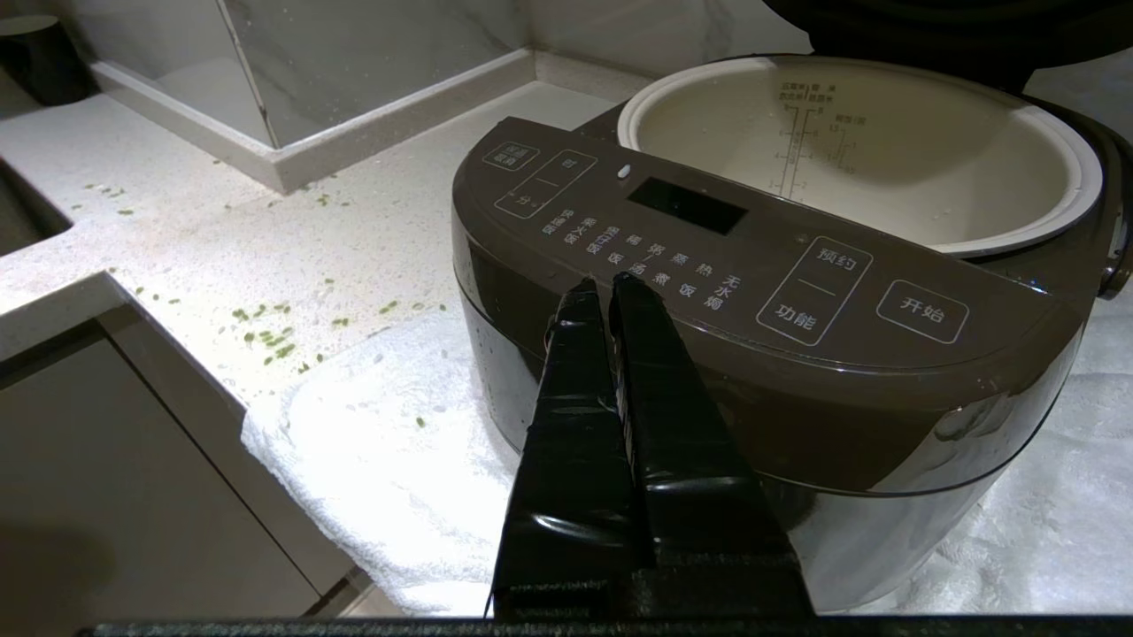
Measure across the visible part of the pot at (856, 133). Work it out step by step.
Real span ≈ 22.8 cm
Edge pixels: (675, 73), (1088, 211)
Span in the image = √((1088 - 675)² + (211 - 73)²) = 435 px
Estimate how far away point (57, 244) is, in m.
0.545
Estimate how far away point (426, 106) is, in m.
0.694
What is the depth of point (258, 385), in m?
0.412
